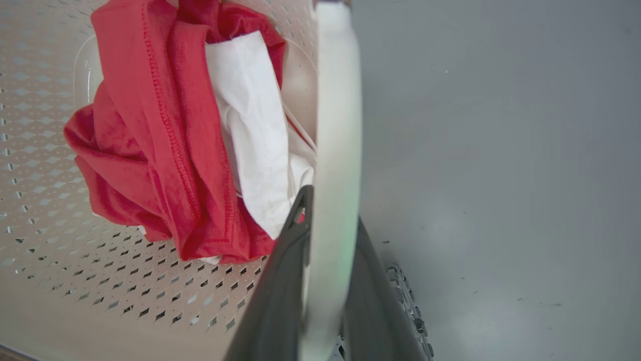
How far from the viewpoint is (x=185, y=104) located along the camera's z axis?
15.8cm

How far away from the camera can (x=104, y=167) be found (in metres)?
0.18

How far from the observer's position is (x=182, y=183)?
0.16 meters

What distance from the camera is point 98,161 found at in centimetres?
18.0

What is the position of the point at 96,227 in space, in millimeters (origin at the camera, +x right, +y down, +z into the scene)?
(-203, 46, 222)

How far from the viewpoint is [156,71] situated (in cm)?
14.3

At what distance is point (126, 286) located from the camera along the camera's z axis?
18.4 cm

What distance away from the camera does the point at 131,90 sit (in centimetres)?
15.2

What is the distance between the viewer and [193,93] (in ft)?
0.51

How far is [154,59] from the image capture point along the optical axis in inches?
5.61
